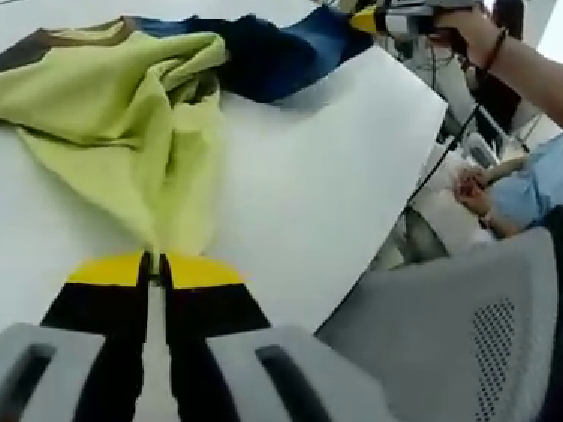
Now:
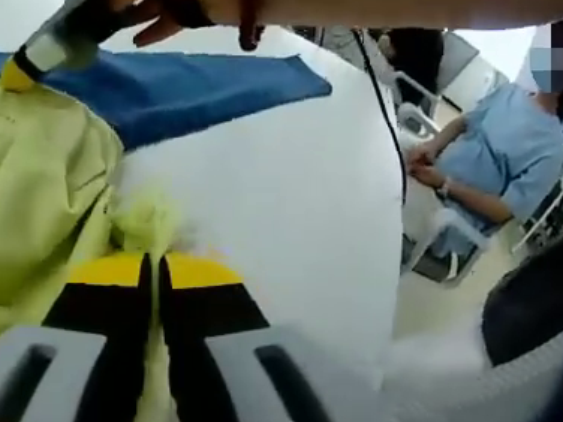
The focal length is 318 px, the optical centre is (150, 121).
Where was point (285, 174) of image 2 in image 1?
[344, 129]
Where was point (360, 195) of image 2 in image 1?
[391, 158]
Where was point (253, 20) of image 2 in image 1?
moved
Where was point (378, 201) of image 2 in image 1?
[404, 166]
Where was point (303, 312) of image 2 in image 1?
[337, 197]
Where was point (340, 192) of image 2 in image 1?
[378, 151]
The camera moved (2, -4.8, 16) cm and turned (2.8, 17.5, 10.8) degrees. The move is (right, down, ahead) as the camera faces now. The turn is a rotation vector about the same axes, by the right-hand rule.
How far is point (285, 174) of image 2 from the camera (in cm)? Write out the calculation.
In image 1: (344, 129)
Lens distortion: too large to triangulate
Depth by eye ≈ 22.8 cm
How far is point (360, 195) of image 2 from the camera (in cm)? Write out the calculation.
In image 1: (391, 158)
Lens distortion: too large to triangulate
Depth by eye ≈ 22.2 cm
